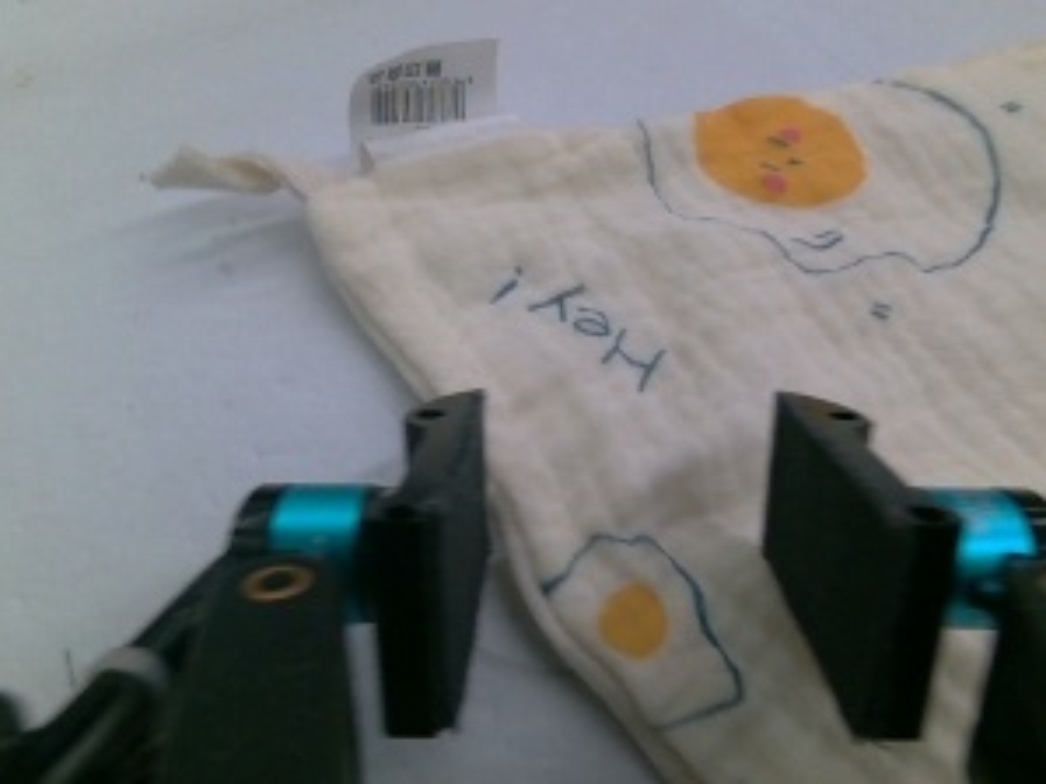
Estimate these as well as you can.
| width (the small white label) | 14mm |
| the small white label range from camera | 147mm |
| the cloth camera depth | 137mm |
